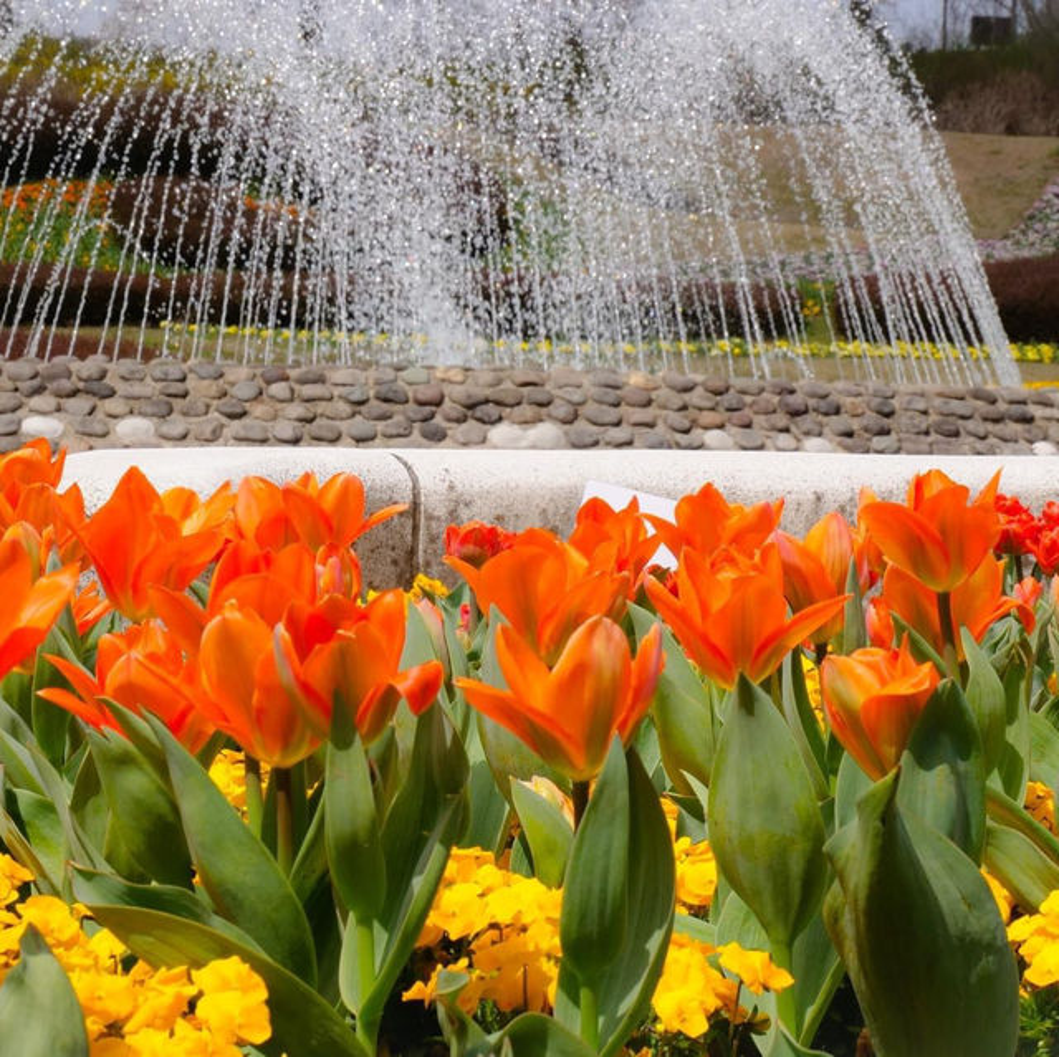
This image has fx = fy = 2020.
Estimate the actual length of the green tulip leaf at (765, 819). I need it in centimetres. Number only. 12.8
Give me the longest visible dimension of the round stone at (527, 435). I need it in centimetres. Number only. 18.5
the green tulip leaf at (765, 819), width
I need it in centimetres. Number only. 4.8
Looking at the picture, what's the actual width of the flower stem at (285, 819)? I need it in centimetres. Number only. 0.8
the yellow flower at (692, 988), width
I need it in centimetres. Number only. 4.5
